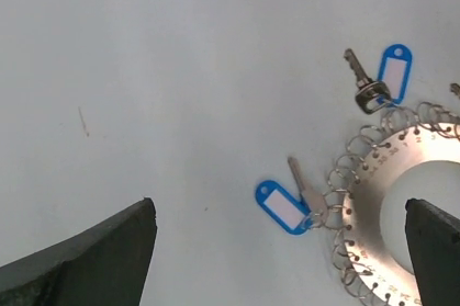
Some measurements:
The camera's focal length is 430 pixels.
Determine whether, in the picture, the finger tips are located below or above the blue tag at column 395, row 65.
below

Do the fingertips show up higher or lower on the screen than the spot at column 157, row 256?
higher

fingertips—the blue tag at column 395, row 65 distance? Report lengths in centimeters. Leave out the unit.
21.3

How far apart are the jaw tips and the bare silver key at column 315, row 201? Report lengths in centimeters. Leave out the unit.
17.0

